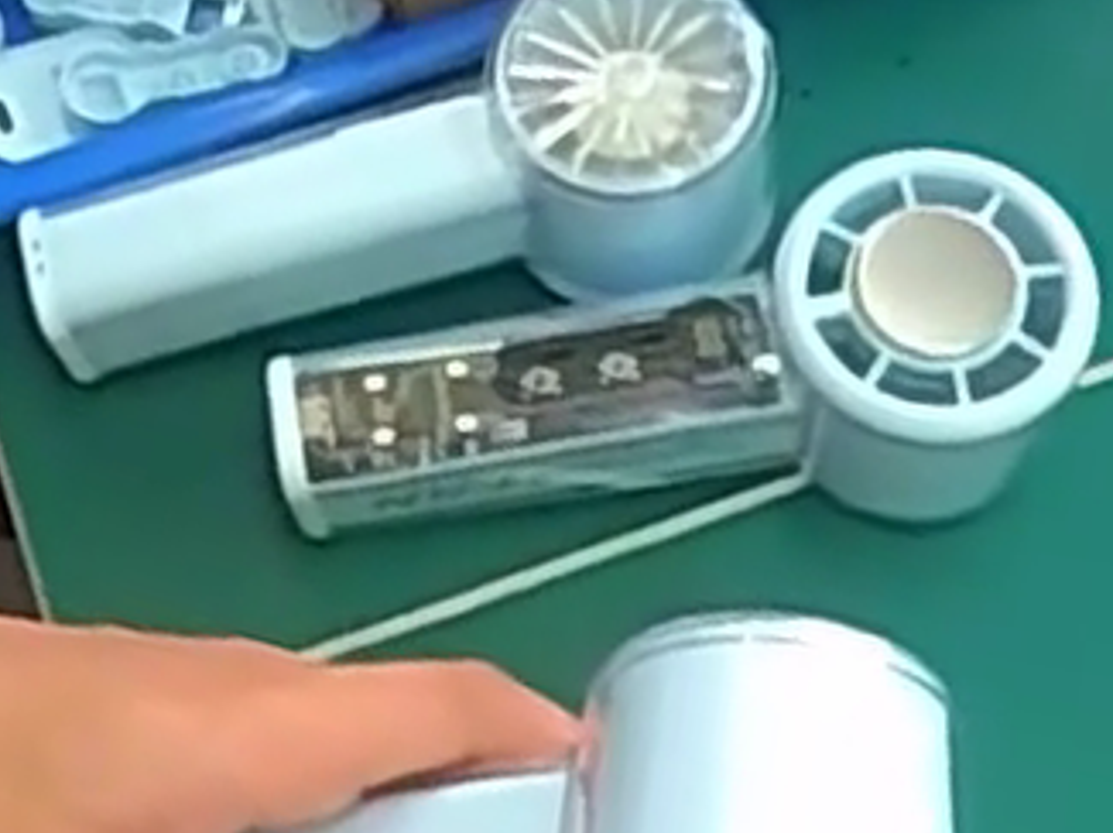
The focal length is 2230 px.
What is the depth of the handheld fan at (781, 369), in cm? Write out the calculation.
Edge pixels: (306, 537), (1096, 270)
True size: about 16.8 cm
Apparent size = sqrt((1096 - 306)^2 + (537 - 270)^2) = 834 px
Depth = focal length * true size / apparent size = 2230 * 16.8 / 834 = 44.9 cm
